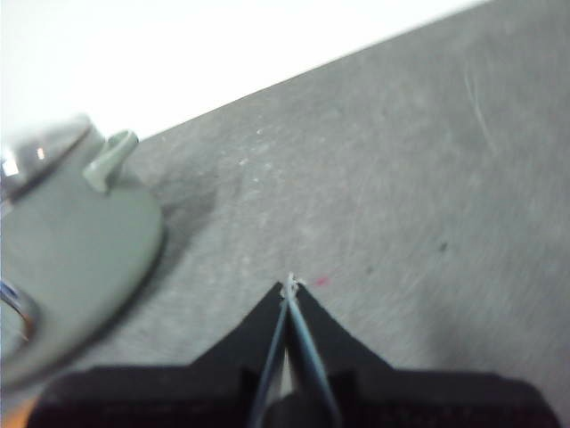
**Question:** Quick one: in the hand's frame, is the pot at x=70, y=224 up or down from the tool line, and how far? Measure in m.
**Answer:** Down 0.053 m.

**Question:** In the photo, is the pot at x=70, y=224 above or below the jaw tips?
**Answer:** Above.

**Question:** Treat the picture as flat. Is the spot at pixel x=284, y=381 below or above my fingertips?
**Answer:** Below.

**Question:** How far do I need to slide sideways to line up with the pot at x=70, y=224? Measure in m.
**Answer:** Left 0.176 m.

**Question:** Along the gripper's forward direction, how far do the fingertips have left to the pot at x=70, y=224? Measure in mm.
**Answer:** 182 mm.

